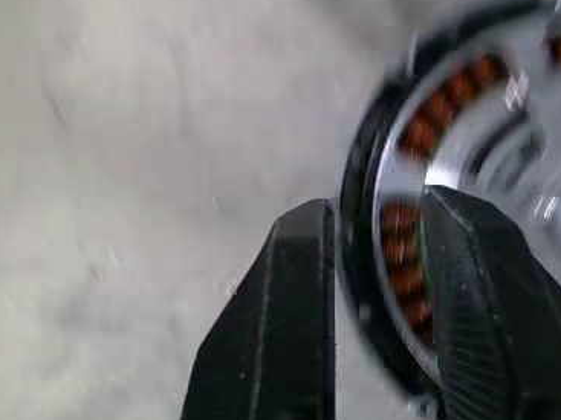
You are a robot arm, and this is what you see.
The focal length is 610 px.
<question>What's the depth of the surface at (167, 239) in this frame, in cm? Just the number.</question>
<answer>13.5</answer>
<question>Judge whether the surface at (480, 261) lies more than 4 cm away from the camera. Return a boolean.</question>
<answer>True</answer>
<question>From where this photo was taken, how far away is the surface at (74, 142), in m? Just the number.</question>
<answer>0.137</answer>
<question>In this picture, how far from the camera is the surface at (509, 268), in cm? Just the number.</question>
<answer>7.3</answer>
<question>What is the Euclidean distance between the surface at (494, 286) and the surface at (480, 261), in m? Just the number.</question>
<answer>0.004</answer>
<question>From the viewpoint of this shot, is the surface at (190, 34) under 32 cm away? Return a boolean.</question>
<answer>True</answer>
